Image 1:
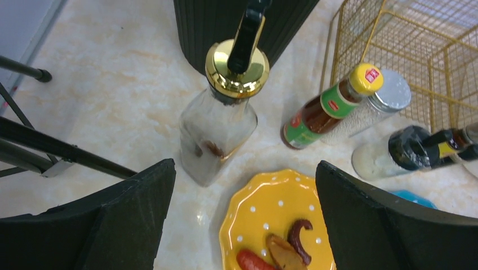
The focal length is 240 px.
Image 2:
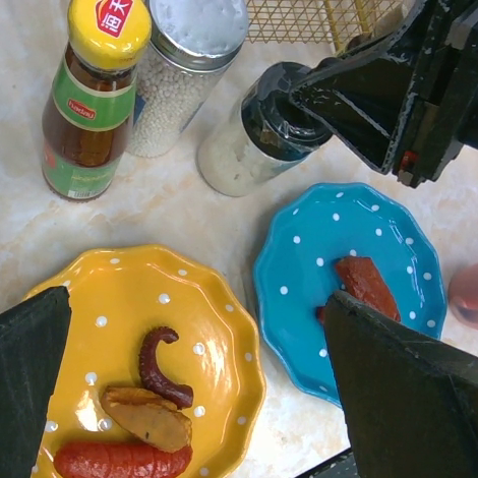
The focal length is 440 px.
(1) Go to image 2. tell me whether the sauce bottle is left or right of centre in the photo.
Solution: left
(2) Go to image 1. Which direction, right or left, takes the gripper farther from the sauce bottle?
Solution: left
